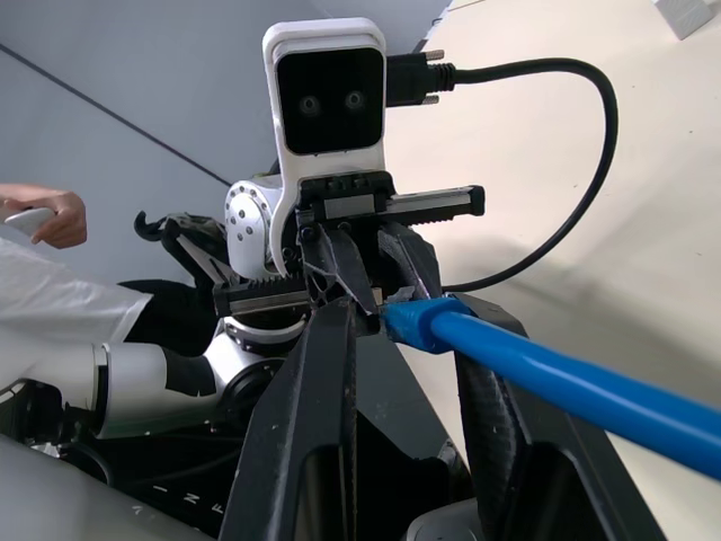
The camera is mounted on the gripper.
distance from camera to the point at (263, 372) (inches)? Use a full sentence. In this image, the depth of the point at (263, 372) is roughly 12.2 inches.
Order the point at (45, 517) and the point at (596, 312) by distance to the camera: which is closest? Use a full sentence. For the point at (45, 517) versus the point at (596, 312), closer to the camera is the point at (45, 517).
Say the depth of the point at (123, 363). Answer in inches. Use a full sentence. In camera coordinates, the point at (123, 363) has a depth of 11.7 inches.
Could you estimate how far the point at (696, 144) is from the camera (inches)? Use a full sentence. Looking through the camera, the point at (696, 144) is about 10.2 inches away.
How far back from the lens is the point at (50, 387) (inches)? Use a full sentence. Looking through the camera, the point at (50, 387) is about 10.6 inches away.
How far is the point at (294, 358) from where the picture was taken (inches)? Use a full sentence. The point at (294, 358) is at a depth of 2.9 inches.
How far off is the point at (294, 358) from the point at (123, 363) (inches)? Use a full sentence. distance from the point at (123, 363) to the point at (294, 358) is roughly 10.7 inches
